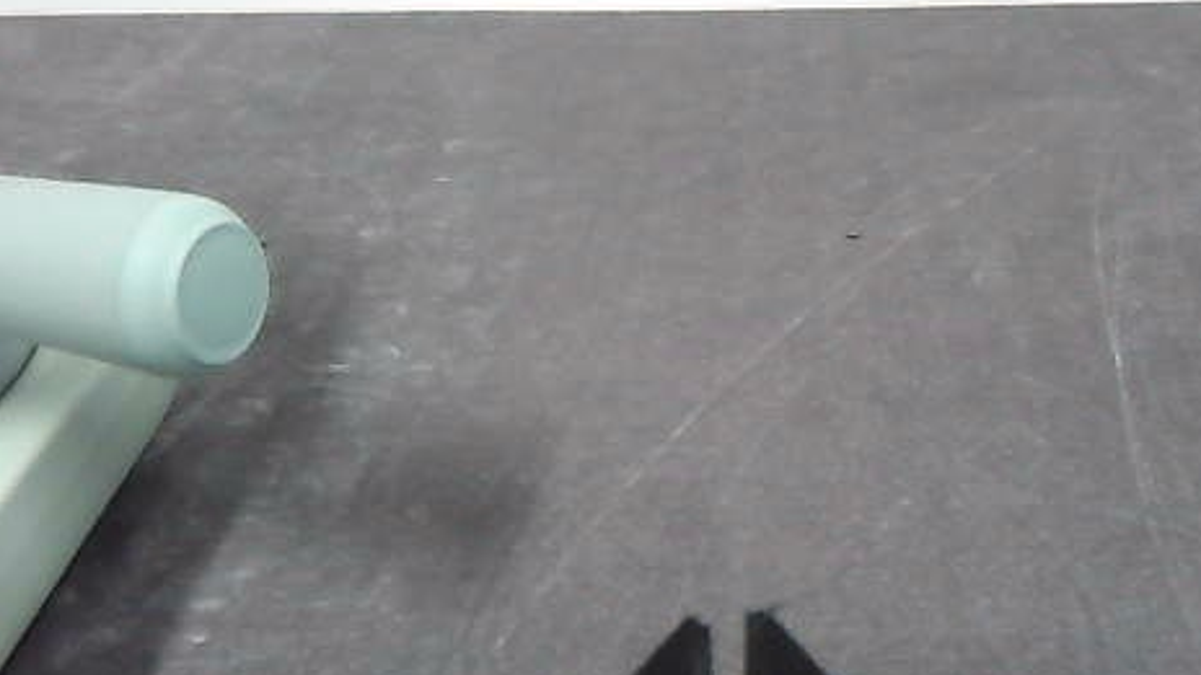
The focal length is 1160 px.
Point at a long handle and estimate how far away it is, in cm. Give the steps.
Pixel: (141, 278)
Edges: (59, 344), (76, 185)
Apparent span = sqrt((76 - 59)^2 + (344 - 185)^2) = 160 px
Physical span ≈ 2.8 cm
Distance = focal length * physical span / apparent span = 1160 * 2.8 / 160 = 20.3 cm
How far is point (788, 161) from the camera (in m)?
0.50
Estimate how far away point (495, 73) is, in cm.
59.4
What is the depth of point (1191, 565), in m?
0.30
